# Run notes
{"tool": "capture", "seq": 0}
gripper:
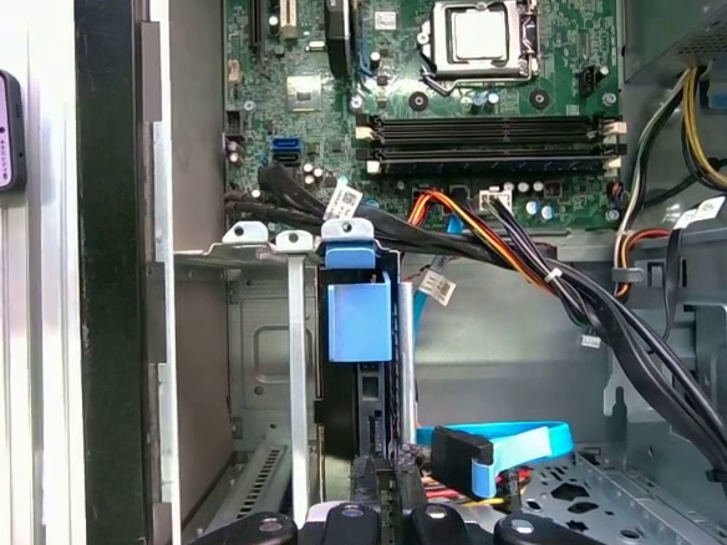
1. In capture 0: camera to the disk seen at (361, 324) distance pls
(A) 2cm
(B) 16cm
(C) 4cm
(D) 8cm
B
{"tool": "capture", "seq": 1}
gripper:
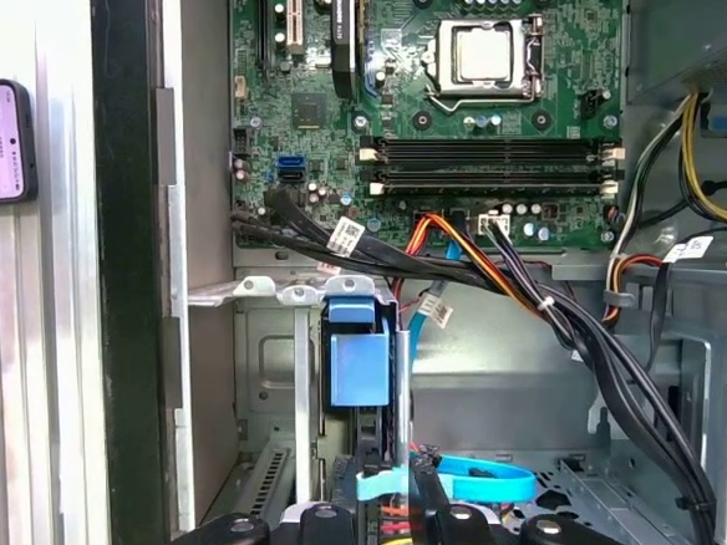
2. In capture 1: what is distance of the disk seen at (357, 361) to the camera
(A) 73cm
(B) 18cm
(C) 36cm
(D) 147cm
B
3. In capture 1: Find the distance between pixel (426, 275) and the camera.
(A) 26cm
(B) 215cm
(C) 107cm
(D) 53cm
A
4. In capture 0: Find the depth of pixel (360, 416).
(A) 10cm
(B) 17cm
B
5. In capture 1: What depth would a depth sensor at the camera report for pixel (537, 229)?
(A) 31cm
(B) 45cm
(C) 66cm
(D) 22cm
A
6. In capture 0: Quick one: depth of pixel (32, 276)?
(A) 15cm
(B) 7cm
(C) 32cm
C
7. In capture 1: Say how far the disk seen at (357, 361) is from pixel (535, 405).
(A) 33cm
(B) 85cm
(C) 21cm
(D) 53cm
C
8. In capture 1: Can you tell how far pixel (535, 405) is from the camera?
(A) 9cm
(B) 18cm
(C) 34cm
C
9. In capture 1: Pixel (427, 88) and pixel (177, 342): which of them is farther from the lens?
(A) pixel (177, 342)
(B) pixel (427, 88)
B
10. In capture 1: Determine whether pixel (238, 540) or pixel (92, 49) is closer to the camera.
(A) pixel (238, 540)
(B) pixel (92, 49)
A
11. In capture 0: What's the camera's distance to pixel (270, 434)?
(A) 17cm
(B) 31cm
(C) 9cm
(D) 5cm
B
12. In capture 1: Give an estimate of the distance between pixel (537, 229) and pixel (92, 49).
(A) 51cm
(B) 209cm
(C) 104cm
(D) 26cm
D
